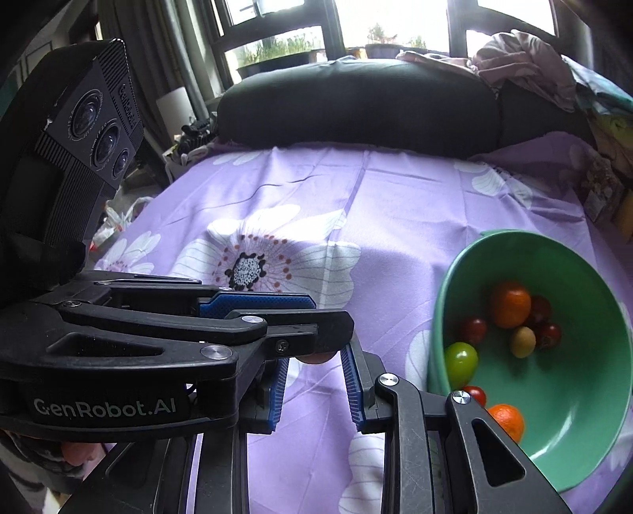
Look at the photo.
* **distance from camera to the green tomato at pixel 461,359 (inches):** 6
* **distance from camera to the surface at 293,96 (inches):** 19
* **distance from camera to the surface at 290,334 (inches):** 3
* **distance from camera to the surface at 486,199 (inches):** 11
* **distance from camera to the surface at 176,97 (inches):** 31
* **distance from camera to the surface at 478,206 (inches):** 11
